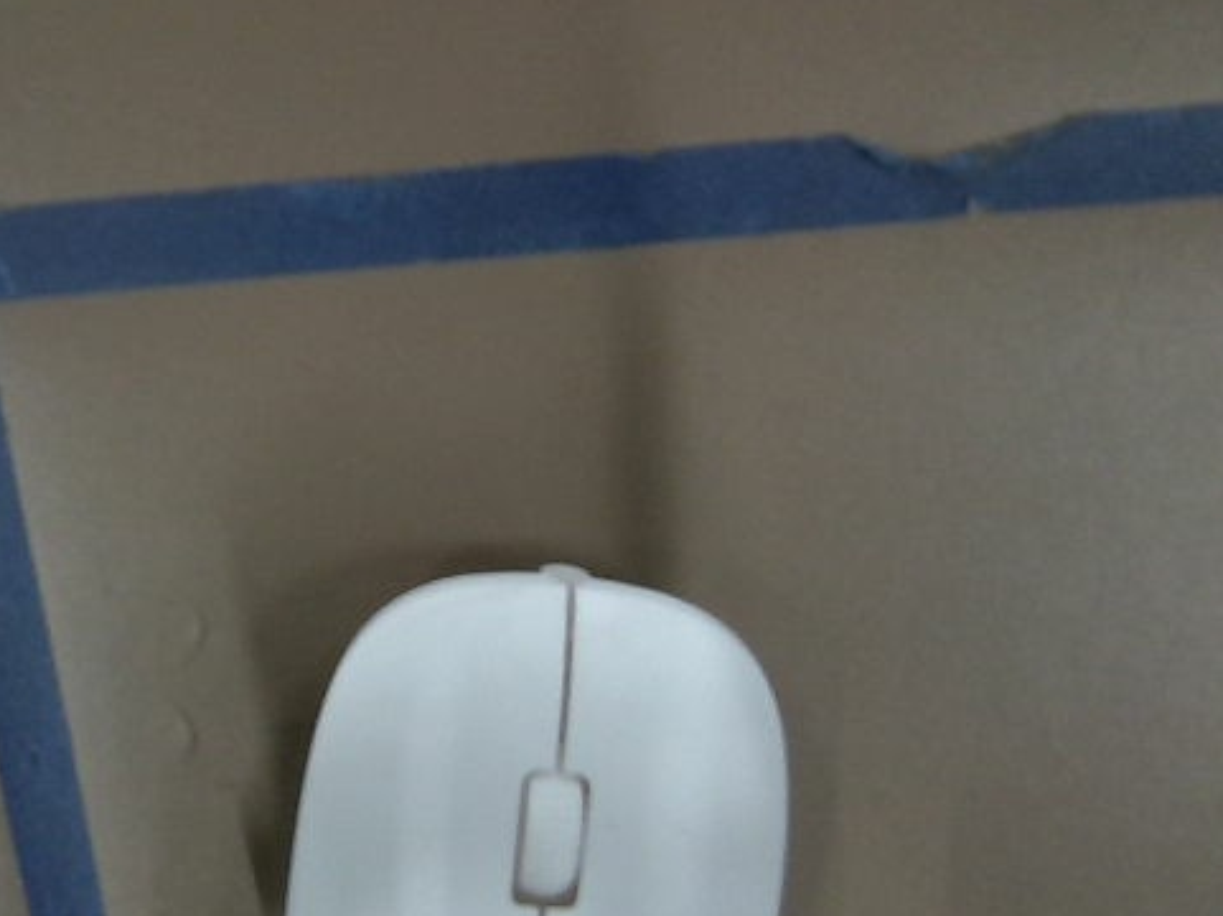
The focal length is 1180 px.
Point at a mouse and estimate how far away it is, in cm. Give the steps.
Position in the image: (542, 846)
Edge pixels: (292, 856), (779, 900)
Apparent size = √((779 − 292)² + (900 − 856)²) = 489 px
Physical size ≈ 5.8 cm
Distance = focal length × physical size / apparent size = 1180 × 5.8 / 489 = 14.0 cm
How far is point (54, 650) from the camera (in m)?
0.144
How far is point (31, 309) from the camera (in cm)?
13.1
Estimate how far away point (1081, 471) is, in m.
0.141
